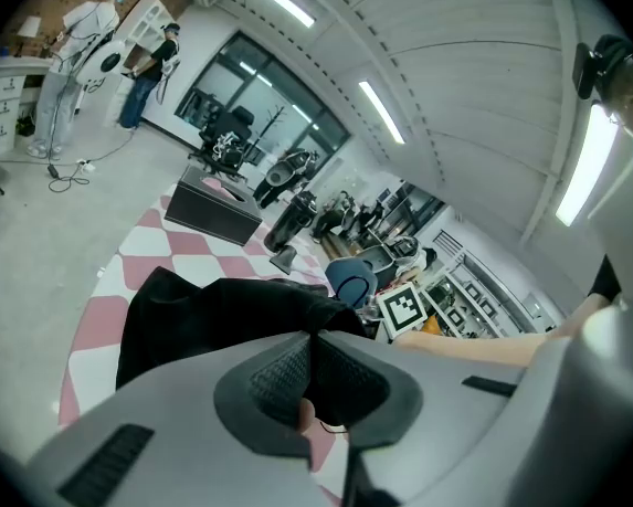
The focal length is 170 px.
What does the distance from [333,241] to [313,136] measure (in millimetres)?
2523

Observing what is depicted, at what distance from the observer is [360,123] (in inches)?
130.92

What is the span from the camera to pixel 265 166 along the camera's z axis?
3.258 meters

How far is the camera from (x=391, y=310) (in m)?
0.231

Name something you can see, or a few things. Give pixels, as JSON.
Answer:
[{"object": "cloth bag", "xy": [214, 315]}]

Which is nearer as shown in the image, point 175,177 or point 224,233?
point 224,233

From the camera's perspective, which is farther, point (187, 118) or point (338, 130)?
point (338, 130)

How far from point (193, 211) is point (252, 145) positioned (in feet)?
11.406

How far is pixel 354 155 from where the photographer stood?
379.8 centimetres

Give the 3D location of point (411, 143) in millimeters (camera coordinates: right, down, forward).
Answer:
(1767, -2023, 2508)

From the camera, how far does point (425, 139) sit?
2.167 metres

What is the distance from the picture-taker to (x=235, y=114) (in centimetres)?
180.4

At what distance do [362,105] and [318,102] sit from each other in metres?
1.041

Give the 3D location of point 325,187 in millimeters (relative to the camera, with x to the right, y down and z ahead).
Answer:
(214, -1571, 3788)

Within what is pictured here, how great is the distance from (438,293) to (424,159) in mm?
2417

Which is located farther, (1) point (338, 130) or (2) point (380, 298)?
(1) point (338, 130)

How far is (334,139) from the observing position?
3.585 metres

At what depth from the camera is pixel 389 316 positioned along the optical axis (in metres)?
0.229
